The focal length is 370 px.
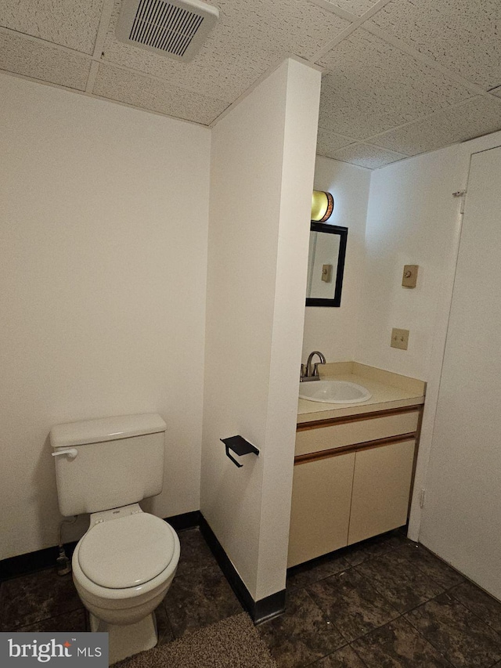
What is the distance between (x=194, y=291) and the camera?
80.7 inches

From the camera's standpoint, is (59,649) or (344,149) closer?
(59,649)

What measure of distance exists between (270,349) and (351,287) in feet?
4.15

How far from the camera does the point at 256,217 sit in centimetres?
156

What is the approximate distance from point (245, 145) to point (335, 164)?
2.97 feet

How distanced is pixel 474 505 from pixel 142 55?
2.50 m

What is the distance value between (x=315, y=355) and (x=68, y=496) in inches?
63.0

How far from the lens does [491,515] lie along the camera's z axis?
5.91 feet

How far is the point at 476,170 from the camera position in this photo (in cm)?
186

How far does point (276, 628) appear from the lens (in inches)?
62.3

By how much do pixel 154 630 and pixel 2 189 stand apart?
6.44 feet

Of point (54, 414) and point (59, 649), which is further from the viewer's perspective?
point (54, 414)

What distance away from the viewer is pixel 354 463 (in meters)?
1.92

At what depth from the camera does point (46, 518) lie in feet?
5.99

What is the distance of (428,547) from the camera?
2.12 meters

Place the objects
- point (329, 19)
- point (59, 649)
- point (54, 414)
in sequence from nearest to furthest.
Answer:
point (329, 19)
point (59, 649)
point (54, 414)

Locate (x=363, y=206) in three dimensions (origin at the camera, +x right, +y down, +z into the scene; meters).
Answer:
(0.76, -0.86, 2.47)

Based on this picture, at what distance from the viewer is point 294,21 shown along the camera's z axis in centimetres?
112

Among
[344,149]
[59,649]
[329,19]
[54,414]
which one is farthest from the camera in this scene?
[344,149]

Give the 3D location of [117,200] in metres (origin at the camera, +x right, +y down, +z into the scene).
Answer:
(-0.65, -0.65, 1.80)

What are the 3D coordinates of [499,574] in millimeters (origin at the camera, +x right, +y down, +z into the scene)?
(1202, 1162, 1768)

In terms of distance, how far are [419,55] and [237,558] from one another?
2.19 metres
